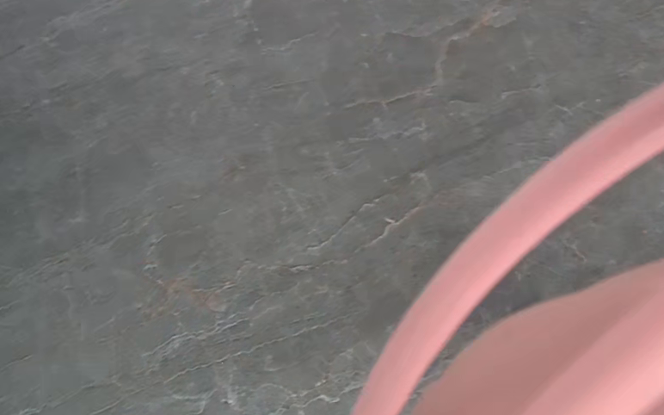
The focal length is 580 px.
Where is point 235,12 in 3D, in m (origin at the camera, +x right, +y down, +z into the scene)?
(-0.074, -0.146, 0.477)

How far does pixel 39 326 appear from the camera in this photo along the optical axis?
401 mm

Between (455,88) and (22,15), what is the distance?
0.346m

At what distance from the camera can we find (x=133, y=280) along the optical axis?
406mm

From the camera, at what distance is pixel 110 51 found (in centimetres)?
47.4

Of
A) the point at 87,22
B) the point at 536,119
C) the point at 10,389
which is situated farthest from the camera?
the point at 87,22

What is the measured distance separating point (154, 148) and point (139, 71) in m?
0.065

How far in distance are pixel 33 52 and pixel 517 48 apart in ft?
1.234

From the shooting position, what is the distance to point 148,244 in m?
0.414

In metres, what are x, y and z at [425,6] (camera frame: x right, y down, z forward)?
(0.079, -0.153, 0.465)

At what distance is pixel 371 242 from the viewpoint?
399 mm

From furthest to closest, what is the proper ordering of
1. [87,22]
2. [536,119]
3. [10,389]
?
[87,22] > [536,119] > [10,389]

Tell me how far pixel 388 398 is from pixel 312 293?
0.314 metres

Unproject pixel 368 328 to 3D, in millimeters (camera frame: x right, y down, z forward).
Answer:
(27, 75, 379)

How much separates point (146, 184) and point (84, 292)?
0.258ft

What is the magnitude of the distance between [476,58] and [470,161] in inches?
3.32

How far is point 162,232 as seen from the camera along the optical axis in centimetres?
41.7

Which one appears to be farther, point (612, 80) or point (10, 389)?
point (612, 80)

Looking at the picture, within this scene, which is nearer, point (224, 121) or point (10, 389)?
point (10, 389)

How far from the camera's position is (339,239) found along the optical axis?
1.319 ft

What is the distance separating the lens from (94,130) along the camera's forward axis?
1.474 feet

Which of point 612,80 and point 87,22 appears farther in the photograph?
point 87,22

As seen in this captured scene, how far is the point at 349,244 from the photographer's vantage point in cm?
40.0
